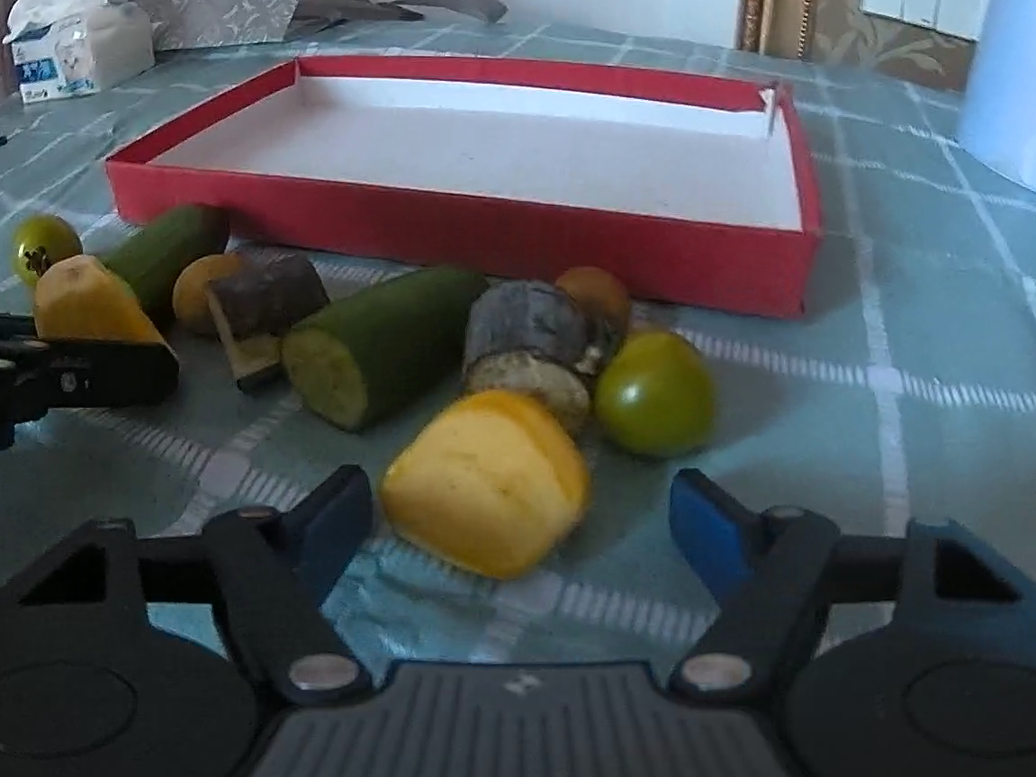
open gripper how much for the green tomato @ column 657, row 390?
3.1 cm

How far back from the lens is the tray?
31.6 cm

